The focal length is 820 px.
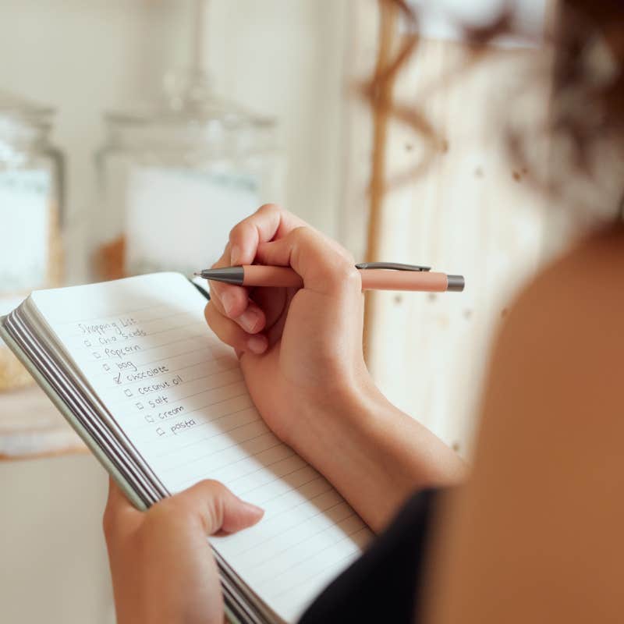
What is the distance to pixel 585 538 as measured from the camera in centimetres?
25

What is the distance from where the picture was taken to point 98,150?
991 mm

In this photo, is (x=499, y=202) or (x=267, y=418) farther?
(x=499, y=202)

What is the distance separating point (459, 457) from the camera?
0.55 metres

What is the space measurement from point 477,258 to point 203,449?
0.64 metres

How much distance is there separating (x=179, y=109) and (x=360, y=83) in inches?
8.6

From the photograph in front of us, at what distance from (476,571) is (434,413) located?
0.83m

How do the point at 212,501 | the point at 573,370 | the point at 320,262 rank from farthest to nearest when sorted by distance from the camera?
the point at 320,262 → the point at 212,501 → the point at 573,370

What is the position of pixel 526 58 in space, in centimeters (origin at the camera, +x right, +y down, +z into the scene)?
(8, -9, 30)

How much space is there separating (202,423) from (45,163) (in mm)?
474

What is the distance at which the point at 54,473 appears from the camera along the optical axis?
1.11 metres

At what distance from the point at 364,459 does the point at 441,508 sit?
15 centimetres

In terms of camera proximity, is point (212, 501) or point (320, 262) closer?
point (212, 501)

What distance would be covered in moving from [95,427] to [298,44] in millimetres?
748

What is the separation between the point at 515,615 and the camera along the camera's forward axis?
0.26 metres

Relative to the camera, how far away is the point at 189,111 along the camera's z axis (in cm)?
96

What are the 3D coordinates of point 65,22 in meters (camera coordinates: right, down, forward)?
(-0.29, -0.34, 0.96)

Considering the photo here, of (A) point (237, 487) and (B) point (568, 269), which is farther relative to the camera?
(A) point (237, 487)

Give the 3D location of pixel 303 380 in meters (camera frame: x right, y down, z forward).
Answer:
(-0.01, 0.05, 0.56)

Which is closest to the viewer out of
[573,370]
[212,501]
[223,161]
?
[573,370]

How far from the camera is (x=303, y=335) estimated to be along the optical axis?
558 mm

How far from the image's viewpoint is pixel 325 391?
56cm

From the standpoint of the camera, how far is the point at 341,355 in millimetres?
555
